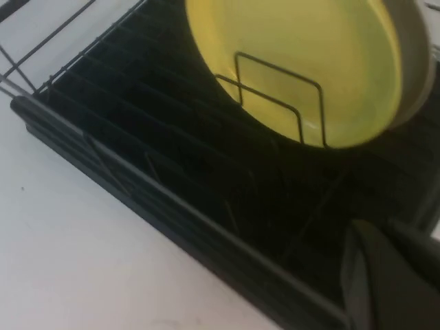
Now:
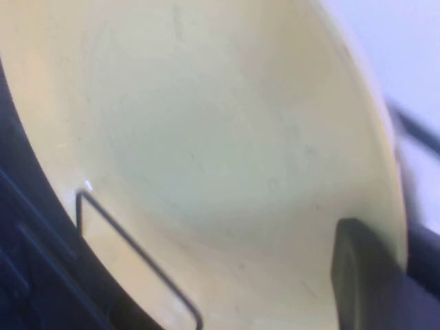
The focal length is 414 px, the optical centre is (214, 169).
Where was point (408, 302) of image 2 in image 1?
on the gripper
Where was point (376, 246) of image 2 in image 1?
on the gripper
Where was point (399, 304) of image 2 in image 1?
on the gripper
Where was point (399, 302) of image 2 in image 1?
on the gripper
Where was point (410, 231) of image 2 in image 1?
on the gripper
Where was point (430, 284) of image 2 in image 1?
on the gripper
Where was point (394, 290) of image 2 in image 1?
on the gripper
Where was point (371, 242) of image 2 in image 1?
on the gripper
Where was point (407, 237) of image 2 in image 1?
on the gripper
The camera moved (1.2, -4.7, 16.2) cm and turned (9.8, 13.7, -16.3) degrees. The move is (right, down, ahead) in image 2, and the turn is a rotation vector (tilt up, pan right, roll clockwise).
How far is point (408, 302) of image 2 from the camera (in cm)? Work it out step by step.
In image 1: it moves with the camera, so can't triangulate
Depth by eye ≈ 7.2 cm
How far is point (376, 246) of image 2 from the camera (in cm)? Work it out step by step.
In image 1: it moves with the camera, so can't triangulate
Depth by eye ≈ 9.5 cm
